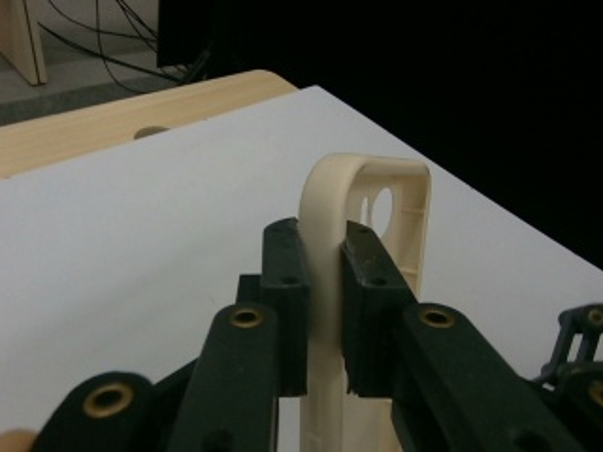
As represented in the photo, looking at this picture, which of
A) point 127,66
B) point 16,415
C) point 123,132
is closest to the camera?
point 16,415

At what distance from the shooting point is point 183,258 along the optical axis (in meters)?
0.308

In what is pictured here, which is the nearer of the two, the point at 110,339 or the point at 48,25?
the point at 110,339

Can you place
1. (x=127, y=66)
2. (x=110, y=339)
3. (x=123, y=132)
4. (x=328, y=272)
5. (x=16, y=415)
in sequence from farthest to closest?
(x=127, y=66), (x=123, y=132), (x=110, y=339), (x=16, y=415), (x=328, y=272)

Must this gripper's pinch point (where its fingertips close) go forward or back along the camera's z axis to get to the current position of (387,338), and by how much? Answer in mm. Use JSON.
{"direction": "back", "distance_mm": 35}

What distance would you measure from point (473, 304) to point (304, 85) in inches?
40.55

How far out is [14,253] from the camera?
27.1 centimetres

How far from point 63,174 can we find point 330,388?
1.065 ft

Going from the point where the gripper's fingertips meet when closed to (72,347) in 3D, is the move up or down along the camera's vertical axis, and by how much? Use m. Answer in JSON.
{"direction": "down", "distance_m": 0.066}

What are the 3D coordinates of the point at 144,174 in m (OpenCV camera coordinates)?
(-0.141, -0.046, 0.360)

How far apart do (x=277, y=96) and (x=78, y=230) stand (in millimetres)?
347

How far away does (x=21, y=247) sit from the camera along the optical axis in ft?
0.903

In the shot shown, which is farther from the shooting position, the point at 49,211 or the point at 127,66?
the point at 127,66

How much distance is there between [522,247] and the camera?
0.428 metres

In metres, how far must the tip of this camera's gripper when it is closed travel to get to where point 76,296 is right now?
0.217

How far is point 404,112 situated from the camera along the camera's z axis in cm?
105.0

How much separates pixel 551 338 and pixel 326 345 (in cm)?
33.2

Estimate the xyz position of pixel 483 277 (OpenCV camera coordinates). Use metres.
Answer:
(0.166, 0.047, 0.381)

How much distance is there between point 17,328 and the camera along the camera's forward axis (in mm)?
237

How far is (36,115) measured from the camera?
136.8 centimetres

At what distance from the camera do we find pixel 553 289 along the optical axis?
394 millimetres

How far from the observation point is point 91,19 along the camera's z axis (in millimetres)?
1929

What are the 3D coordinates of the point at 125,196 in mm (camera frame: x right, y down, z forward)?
(-147, -24, 335)

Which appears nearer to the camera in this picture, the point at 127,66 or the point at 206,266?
the point at 206,266

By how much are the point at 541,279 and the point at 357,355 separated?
1.276 ft

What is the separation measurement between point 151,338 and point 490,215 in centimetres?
36.8

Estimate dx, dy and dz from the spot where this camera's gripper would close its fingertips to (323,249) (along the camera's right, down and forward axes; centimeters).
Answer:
(0.1, -0.2, -1.5)
